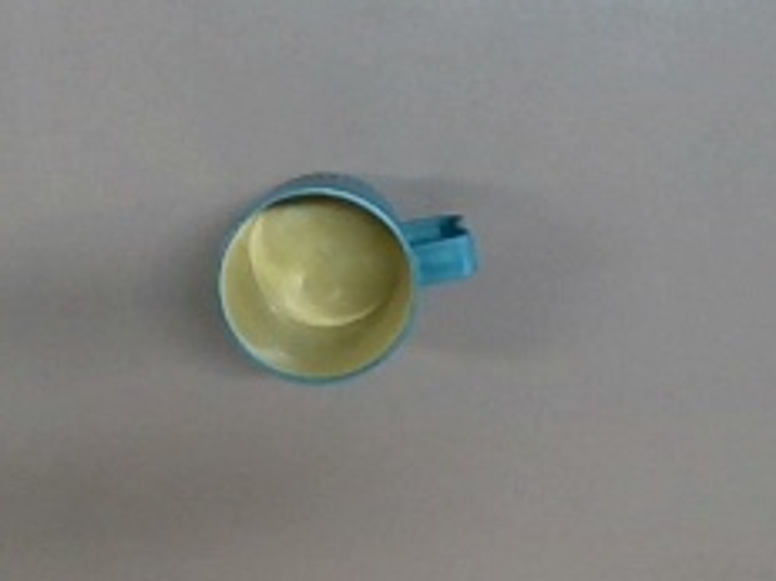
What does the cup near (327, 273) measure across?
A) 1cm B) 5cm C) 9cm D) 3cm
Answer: C
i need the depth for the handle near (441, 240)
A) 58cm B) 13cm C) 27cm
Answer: A
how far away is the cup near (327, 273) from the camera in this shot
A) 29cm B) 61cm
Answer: B
